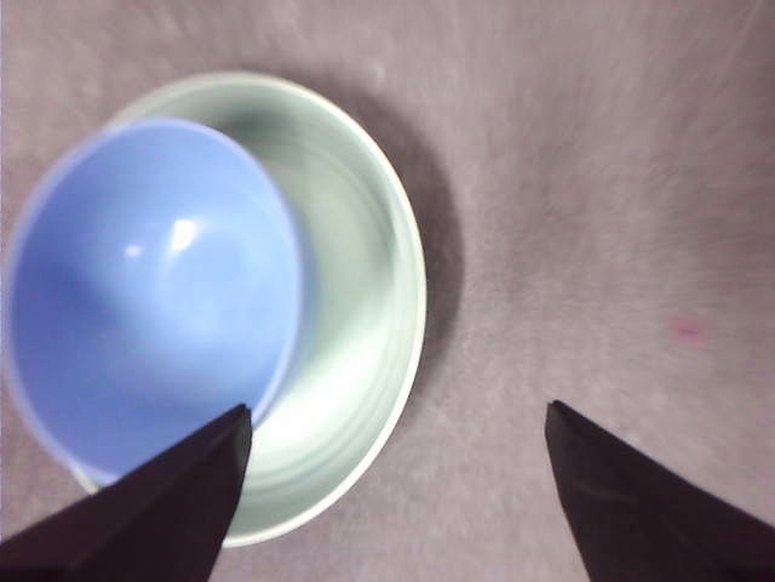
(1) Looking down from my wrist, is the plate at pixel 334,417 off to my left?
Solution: yes
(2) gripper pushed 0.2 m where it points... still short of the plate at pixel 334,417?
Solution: no
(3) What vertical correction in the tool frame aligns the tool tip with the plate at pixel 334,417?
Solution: 0.062 m down
